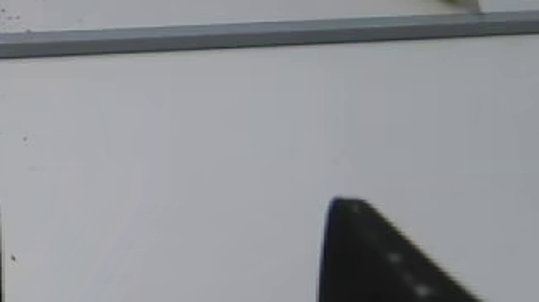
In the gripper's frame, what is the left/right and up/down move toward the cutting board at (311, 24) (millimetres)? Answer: 82 mm to the right, then 71 mm down
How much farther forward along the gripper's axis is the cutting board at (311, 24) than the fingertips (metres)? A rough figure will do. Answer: 0.31 m
